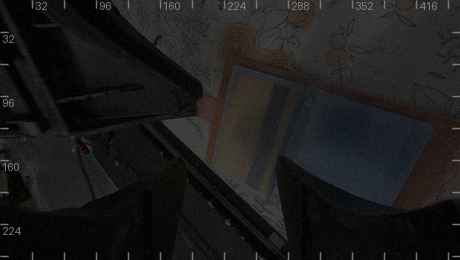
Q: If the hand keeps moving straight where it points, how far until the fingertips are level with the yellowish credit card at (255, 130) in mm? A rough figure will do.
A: 38
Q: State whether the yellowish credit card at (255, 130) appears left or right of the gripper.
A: right
